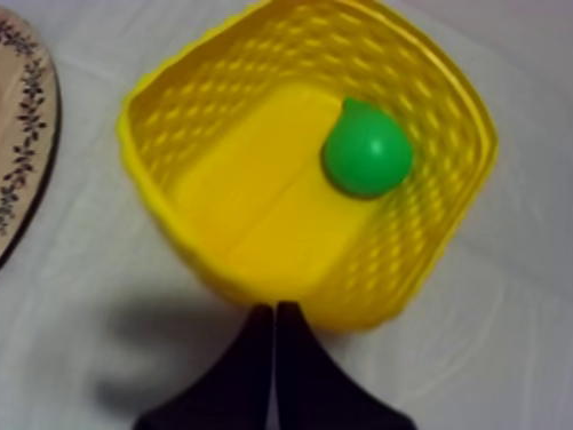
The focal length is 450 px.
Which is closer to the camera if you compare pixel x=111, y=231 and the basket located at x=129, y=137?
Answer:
basket located at x=129, y=137
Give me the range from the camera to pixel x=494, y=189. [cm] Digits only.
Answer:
37.0
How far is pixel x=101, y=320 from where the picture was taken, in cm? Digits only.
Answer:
26.7
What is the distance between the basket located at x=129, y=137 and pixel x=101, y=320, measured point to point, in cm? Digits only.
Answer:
13.3
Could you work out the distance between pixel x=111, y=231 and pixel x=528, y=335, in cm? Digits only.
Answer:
34.3
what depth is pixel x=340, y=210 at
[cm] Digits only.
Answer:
32.9
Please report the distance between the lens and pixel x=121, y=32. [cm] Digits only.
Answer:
33.8
